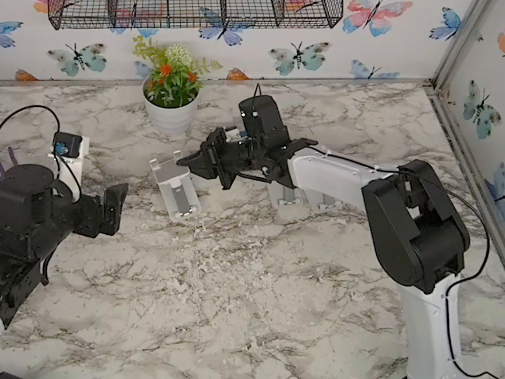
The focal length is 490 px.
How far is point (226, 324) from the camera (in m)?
0.86
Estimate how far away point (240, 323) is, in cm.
86.4
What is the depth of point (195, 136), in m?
1.13
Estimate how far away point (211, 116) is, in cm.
117.2
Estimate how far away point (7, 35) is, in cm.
116.8
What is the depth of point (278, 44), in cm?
119.7
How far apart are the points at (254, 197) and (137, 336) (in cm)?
36.3
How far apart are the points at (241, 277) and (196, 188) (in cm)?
21.2
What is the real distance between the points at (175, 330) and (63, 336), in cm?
19.5
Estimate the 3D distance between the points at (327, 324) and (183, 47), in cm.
61.7
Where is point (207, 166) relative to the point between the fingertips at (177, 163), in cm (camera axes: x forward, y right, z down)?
-6.1, 5.6, 0.0
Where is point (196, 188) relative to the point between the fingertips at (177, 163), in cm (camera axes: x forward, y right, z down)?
10.3, 4.0, 6.0
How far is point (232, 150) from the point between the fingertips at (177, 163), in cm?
12.8
